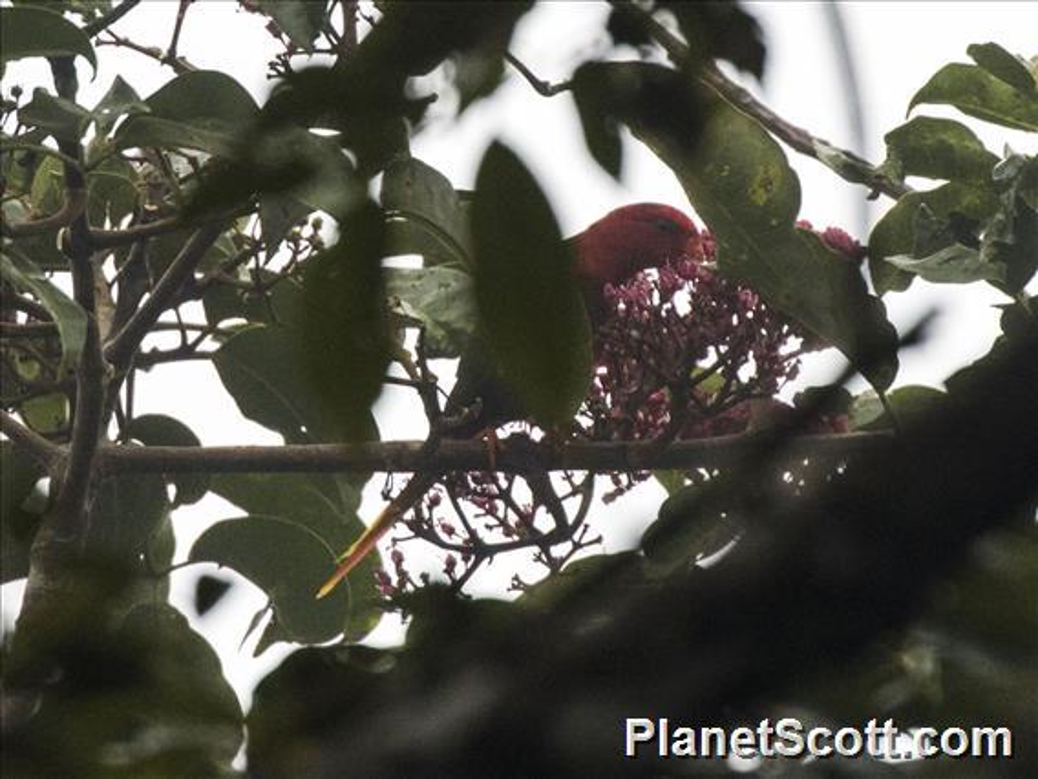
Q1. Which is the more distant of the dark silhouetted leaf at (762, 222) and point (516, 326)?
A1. dark silhouetted leaf at (762, 222)

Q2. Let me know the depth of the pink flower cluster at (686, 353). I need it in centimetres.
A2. 110.2

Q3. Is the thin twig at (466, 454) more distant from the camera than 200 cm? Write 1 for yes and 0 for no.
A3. 0

